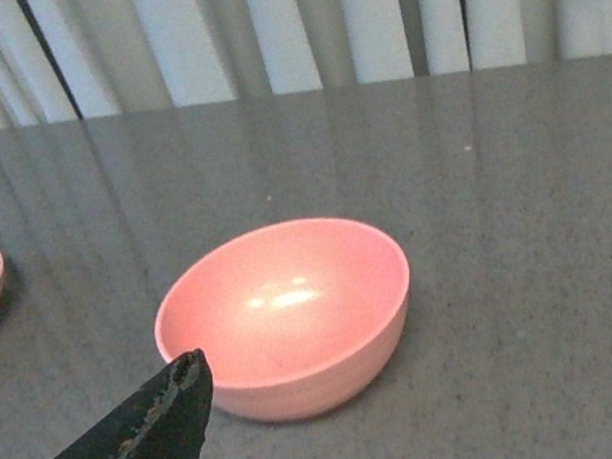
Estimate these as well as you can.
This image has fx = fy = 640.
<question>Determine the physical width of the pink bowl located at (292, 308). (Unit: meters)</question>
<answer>The pink bowl located at (292, 308): about 0.130 meters.</answer>
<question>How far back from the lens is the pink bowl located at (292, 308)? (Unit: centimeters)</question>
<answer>Roughly 39.8 centimeters from the viewpoint.</answer>
